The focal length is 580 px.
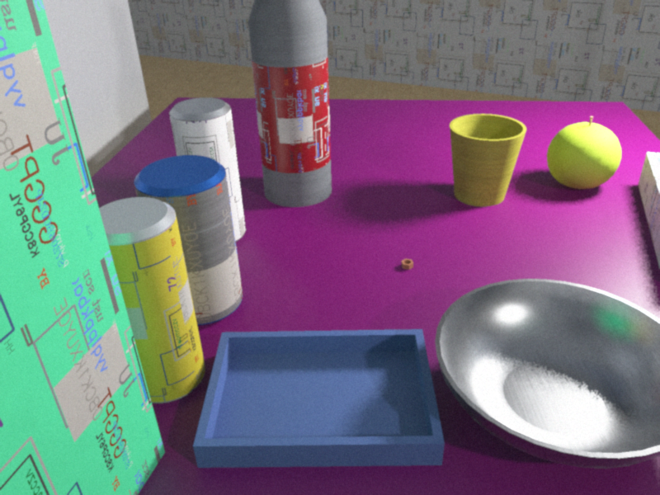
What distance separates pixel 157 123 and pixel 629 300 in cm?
67.7

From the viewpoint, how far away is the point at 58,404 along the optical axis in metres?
0.260

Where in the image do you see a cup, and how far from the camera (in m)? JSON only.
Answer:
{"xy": [484, 157], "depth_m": 0.582}

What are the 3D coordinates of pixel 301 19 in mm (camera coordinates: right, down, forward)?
(-26, -210, 534)

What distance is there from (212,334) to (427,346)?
0.167 metres

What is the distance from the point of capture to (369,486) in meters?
0.337

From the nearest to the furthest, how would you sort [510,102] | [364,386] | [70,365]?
[70,365] → [364,386] → [510,102]

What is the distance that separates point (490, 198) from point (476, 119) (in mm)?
90

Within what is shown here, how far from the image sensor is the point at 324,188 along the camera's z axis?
2.088 ft

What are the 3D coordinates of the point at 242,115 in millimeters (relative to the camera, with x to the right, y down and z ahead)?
(-134, -202, 888)

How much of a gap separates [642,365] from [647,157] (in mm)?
326

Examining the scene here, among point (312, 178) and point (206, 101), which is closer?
point (206, 101)

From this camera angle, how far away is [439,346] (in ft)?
1.226

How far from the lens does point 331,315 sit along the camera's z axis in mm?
471

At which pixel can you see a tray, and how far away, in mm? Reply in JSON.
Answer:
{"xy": [320, 401], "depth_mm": 389}

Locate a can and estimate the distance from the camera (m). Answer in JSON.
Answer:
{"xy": [156, 294], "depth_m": 0.347}

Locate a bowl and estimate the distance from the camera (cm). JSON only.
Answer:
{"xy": [556, 370], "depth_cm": 40.6}

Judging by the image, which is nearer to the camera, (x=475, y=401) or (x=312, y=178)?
(x=475, y=401)

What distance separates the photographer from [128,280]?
33.7cm

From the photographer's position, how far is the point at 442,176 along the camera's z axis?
0.684 m

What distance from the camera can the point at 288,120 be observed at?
57.9 cm
